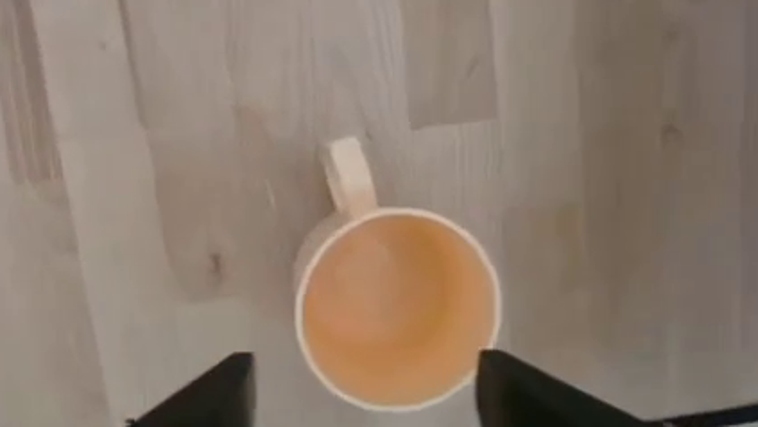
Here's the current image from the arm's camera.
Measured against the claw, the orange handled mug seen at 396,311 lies right.
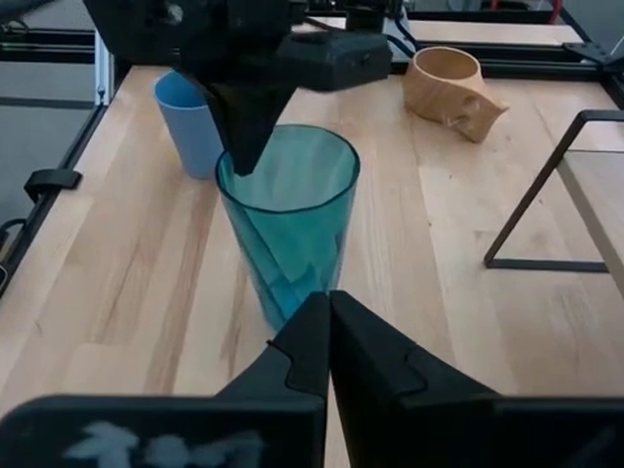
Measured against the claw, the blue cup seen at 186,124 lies left.
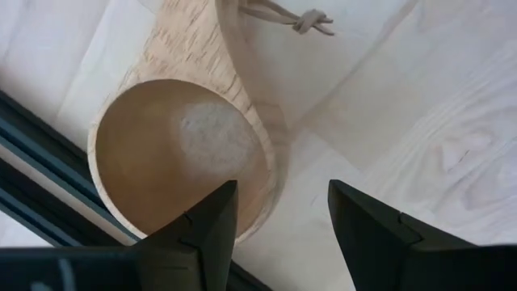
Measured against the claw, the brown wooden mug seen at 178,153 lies left.
